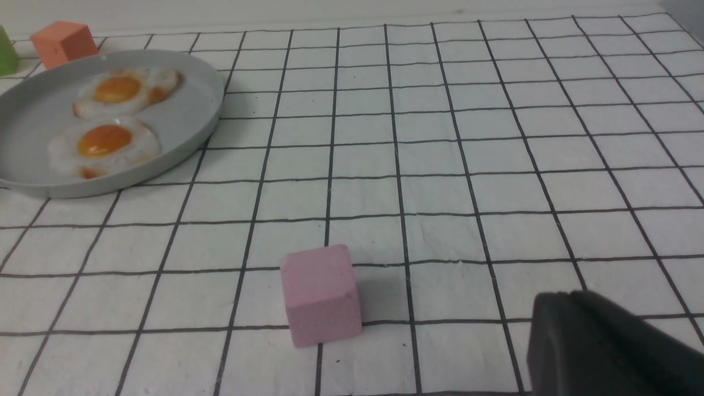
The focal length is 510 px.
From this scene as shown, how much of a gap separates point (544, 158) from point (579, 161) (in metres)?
0.02

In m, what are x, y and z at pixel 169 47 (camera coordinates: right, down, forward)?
(-0.180, -0.149, 0.515)

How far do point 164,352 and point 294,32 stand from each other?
363 mm

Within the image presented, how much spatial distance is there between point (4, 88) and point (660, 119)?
55.8 cm

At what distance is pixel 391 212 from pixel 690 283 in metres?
0.17

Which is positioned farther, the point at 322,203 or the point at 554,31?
the point at 554,31

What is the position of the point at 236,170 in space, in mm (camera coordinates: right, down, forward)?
(-83, -19, 367)

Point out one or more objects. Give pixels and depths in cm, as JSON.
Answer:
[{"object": "pink cube", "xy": [321, 295], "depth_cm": 23.6}]

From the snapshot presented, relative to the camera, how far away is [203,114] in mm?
418

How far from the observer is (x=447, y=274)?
0.29m

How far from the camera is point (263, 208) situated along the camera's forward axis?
1.106 feet

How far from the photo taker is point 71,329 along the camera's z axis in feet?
0.90

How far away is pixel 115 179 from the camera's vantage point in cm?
34.5

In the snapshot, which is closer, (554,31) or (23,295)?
(23,295)

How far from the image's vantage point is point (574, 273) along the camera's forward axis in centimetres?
28.4

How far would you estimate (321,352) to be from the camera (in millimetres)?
256

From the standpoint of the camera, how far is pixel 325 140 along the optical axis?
1.276ft
